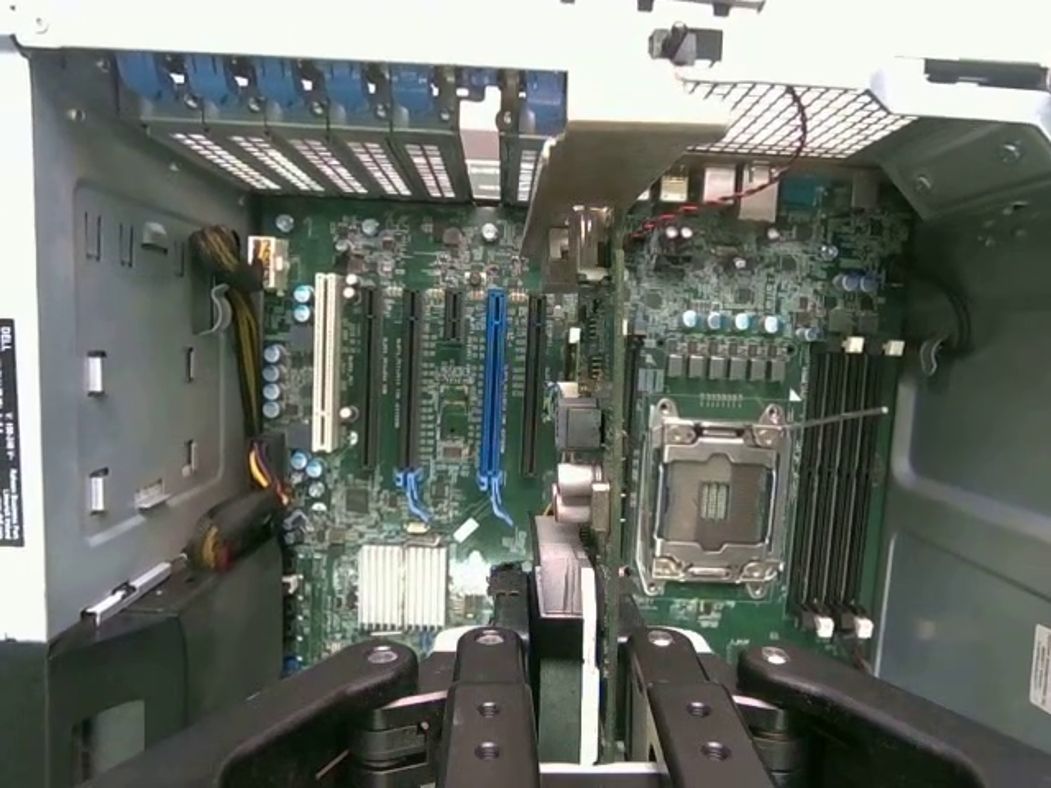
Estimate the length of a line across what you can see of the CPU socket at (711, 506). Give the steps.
Real size ≈ 8.3 cm
Edges: (707, 582), (717, 421)
Size in the image = sqrt((717 - 707)^2 + (582 - 421)^2) = 161 px
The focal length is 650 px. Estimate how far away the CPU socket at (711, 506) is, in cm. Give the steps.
Distance from the camera = focal length * real size / size in the image = 650 * 8.3 / 161 = 33.5 cm
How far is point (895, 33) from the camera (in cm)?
18.5
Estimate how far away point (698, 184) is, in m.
0.30
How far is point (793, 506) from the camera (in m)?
0.33
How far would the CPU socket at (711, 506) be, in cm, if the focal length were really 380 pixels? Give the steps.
Distance from the camera = focal length * real size / size in the image = 380 * 8.3 / 161 = 19.6 cm
